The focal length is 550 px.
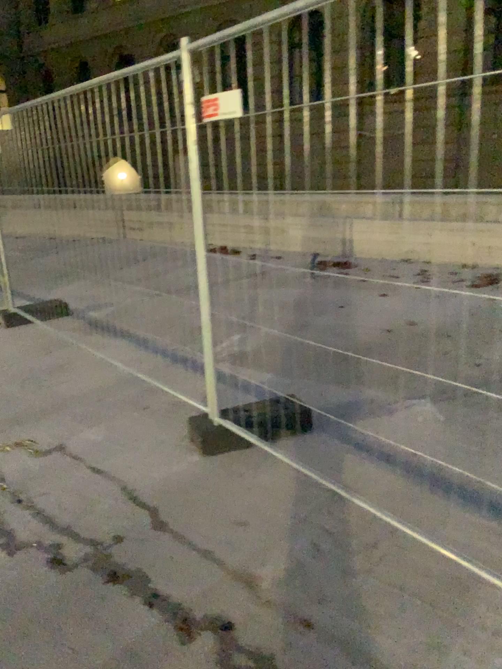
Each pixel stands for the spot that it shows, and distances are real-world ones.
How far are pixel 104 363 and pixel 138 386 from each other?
24.4 inches

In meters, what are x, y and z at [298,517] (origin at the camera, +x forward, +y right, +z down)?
(2.33, 0.20, 0.81)

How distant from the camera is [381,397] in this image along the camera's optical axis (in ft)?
11.3

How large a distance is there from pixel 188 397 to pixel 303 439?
1.19 m

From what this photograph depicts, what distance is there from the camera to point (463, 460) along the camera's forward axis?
269cm

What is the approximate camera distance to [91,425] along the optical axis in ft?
10.8

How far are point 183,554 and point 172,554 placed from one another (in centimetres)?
4

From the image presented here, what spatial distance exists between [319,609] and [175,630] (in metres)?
0.48

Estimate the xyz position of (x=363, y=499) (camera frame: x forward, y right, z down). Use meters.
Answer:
(2.40, 0.49, 0.75)

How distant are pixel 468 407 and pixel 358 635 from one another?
6.01 ft

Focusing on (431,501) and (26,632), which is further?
(431,501)

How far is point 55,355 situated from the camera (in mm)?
4535

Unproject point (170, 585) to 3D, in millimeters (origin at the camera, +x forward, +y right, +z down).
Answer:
(1996, -290, 937)

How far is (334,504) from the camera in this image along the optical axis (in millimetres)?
2398

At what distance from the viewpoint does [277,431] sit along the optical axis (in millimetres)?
2670

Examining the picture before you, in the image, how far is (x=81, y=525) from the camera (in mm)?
2361

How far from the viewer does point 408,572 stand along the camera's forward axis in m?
1.98

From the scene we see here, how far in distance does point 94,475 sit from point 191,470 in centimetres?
48

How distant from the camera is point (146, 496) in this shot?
2553 millimetres
